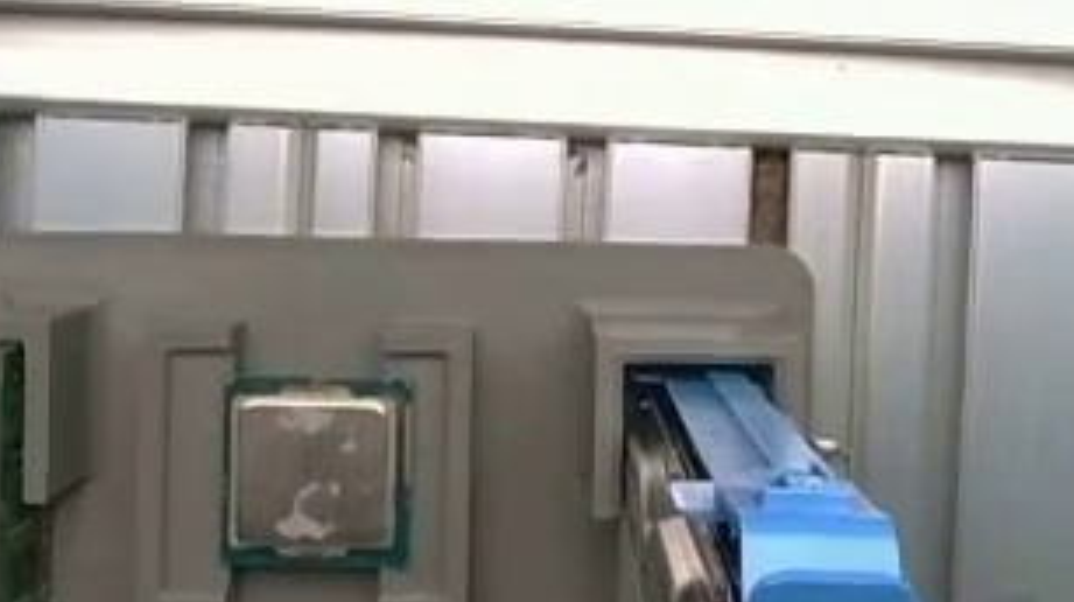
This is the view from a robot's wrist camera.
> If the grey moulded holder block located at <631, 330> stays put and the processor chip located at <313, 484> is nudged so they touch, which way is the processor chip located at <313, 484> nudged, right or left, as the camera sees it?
right
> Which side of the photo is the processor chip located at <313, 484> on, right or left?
left
